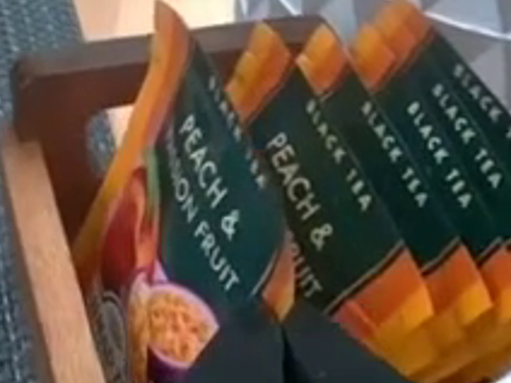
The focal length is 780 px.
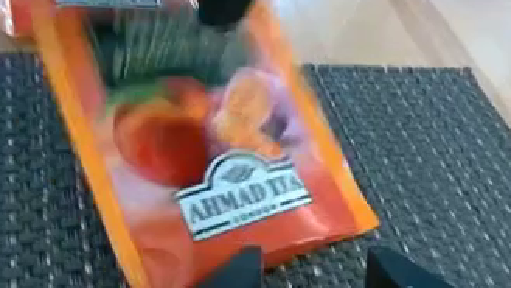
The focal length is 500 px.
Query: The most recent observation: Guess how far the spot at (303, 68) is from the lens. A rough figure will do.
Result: 17 cm
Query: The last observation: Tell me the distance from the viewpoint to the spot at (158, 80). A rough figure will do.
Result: 13 cm
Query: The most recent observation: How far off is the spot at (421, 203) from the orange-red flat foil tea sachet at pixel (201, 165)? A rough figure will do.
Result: 7 cm
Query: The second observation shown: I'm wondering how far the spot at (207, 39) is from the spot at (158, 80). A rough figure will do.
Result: 2 cm
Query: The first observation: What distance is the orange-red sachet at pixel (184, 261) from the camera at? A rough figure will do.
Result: 13 cm
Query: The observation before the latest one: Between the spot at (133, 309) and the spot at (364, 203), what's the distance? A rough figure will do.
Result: 4 cm
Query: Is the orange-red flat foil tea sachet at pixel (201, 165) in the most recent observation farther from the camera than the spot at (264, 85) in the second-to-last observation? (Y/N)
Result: N
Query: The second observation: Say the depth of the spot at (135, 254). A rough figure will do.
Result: 11 cm
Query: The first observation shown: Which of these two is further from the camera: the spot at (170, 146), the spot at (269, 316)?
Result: the spot at (170, 146)
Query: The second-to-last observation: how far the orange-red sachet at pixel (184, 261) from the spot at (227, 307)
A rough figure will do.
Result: 1 cm
